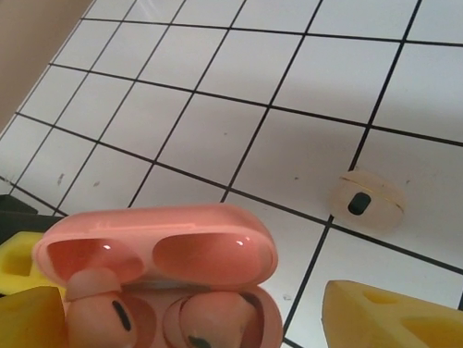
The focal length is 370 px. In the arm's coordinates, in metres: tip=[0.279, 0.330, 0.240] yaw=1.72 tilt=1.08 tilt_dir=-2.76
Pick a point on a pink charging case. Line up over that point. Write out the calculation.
Pink charging case: at (169, 254)
Spot straight below the gripper: (190, 303)
Gap right in the picture ≈ 0.000 m
Gap up in the picture ≈ 0.009 m
Picture right, in the arm's axes = (cos(yaw), sin(yaw)) = (cos(1.72), sin(1.72)) = (-0.149, 0.989)
Picture up, in the arm's axes = (-sin(yaw), cos(yaw)) = (-0.989, -0.149)
Move = gap right × picture right + gap up × picture up = 0.000 × (-0.149, 0.989) + 0.009 × (-0.989, -0.149) = (-0.009, -0.001) m
Goal = tip + move = (0.279, 0.330) + (-0.009, -0.001) = (0.270, 0.329) m
Length of the move = √((-0.009)² + (-0.001)²) = 0.009 m
Already lined up (within 0.02 m)? 0.009 < 0.02, so yes
